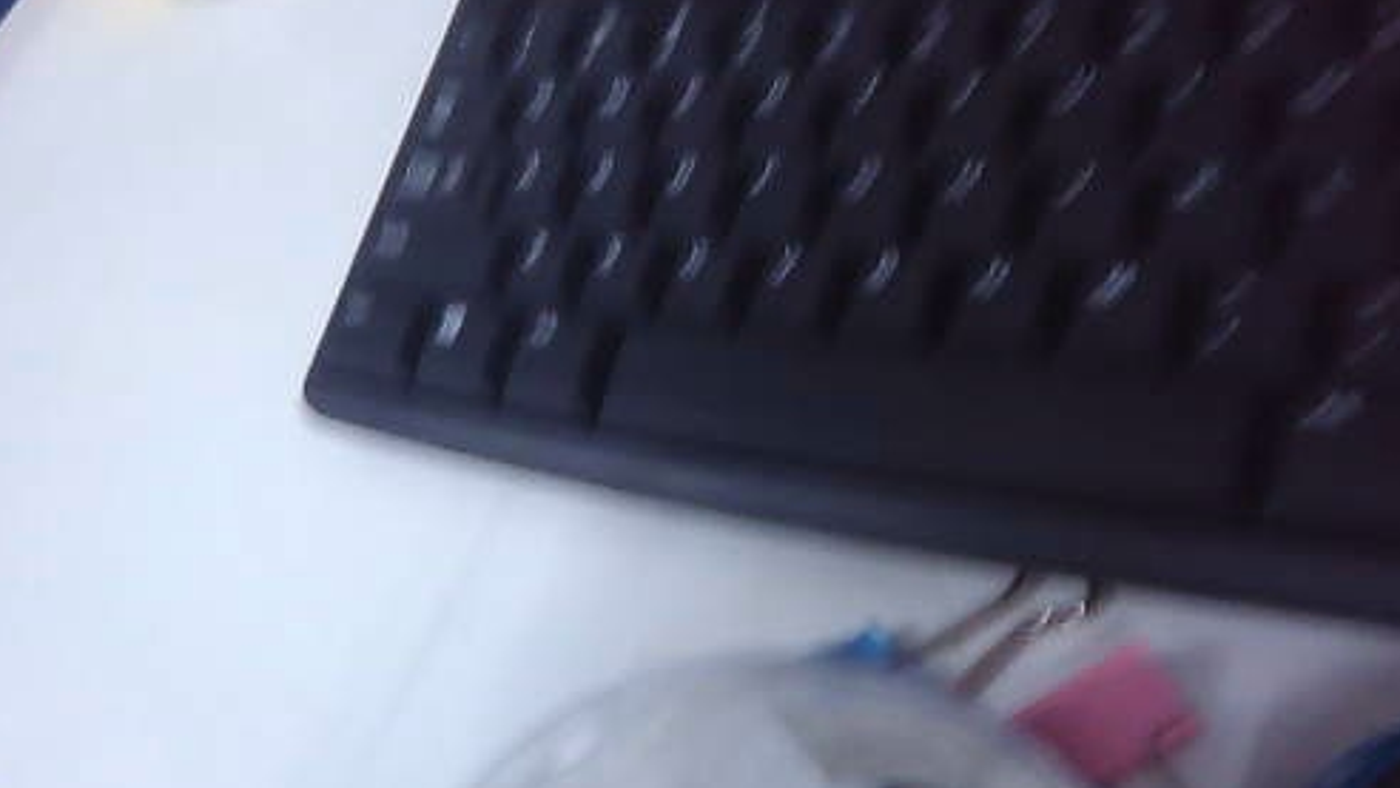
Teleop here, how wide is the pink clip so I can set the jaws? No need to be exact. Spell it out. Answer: two centimetres
